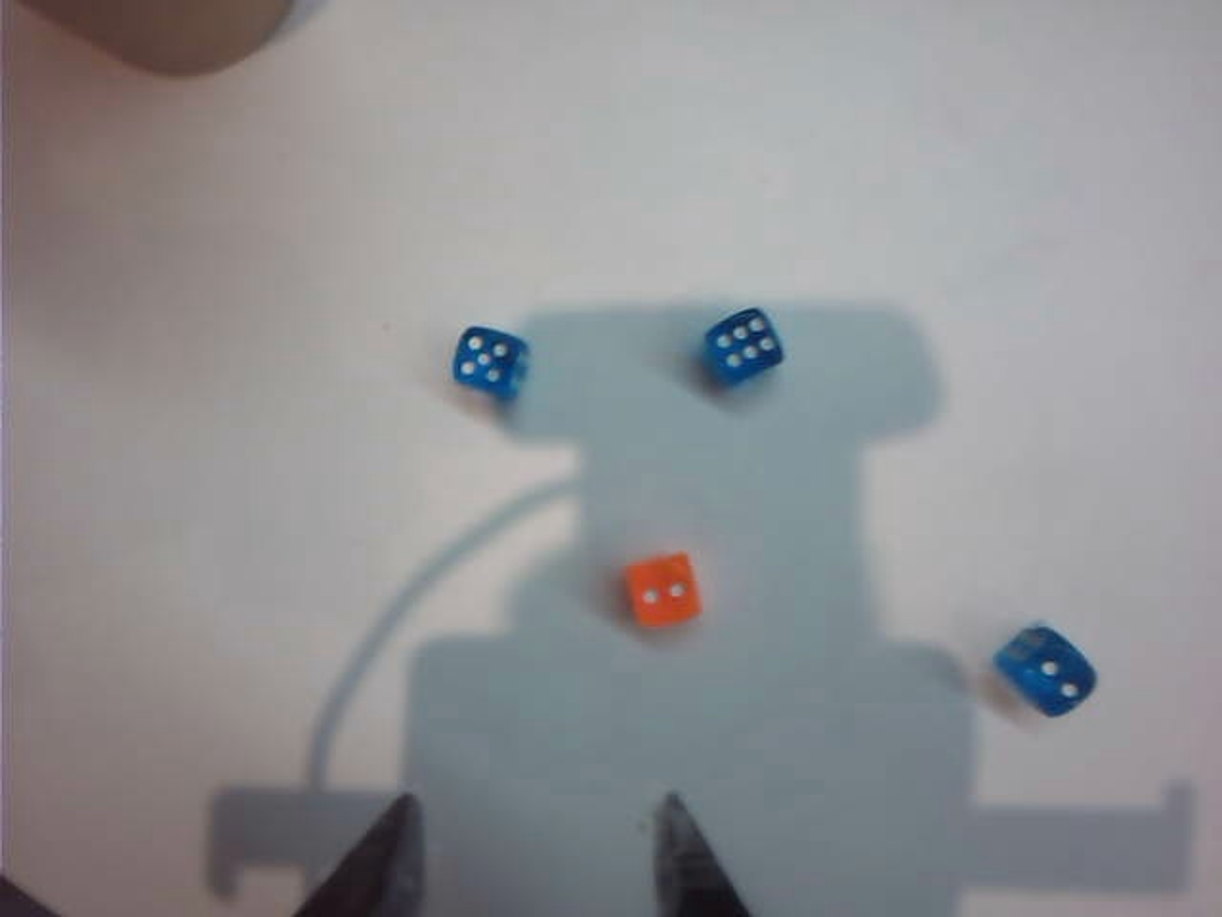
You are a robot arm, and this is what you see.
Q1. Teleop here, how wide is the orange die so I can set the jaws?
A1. 0.013 m

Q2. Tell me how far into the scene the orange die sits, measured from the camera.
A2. 0.159 m

